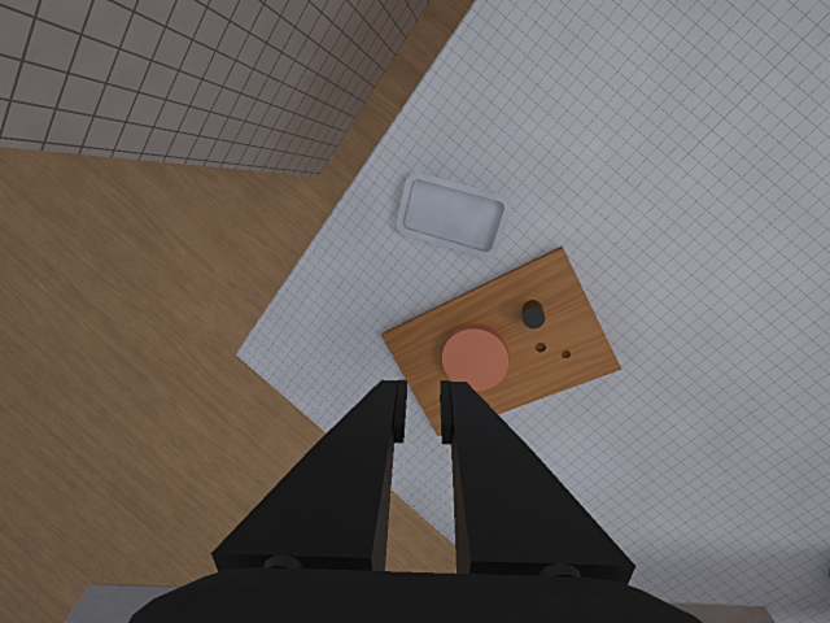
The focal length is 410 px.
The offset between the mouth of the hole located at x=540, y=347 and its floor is 0.7cm.
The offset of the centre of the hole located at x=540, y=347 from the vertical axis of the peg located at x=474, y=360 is 5.1cm.
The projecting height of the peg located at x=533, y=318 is 2.4cm.
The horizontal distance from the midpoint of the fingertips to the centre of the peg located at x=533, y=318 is 5.1cm.
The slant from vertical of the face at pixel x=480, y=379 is 90 degrees.
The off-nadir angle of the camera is 21 degrees.
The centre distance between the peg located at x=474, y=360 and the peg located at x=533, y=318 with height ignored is 5.8cm.
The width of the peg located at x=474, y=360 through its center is 5.2cm.
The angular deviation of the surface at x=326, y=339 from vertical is 90 degrees.
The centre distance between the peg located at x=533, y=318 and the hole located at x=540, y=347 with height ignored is 3.1cm.
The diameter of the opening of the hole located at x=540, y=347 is 0.8cm.
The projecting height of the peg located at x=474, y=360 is 1.4cm.
